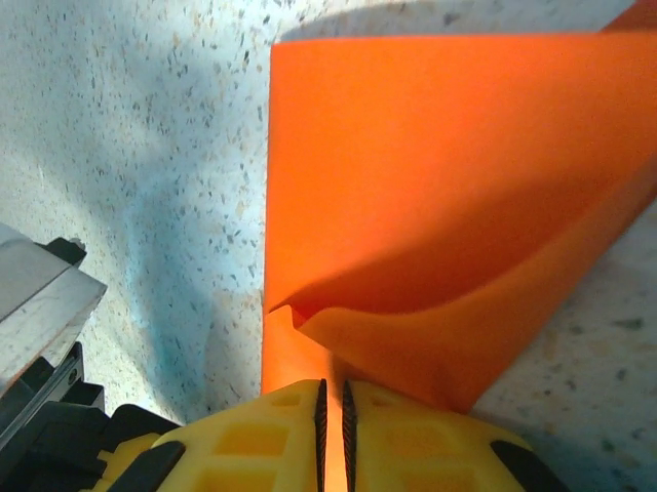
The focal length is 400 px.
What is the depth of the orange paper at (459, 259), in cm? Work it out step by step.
Physical span ≈ 6.4 cm
Edges: (459, 36), (459, 410)
Span in pixels = 410 − 36 = 374 px
Distance = focal length × physical span / span in pixels = 400 × 6.4 / 374 = 6.8 cm
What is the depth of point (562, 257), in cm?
5.6
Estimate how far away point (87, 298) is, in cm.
9.0
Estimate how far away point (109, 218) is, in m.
0.192
